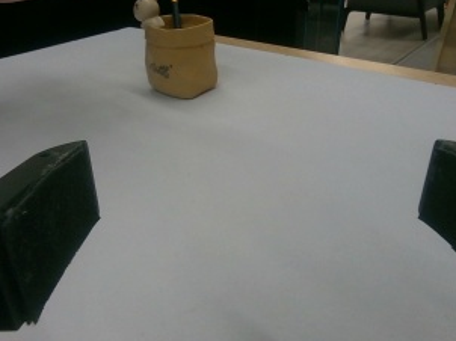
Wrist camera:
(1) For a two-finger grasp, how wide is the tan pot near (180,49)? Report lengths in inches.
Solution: Close to 3.0 inches.
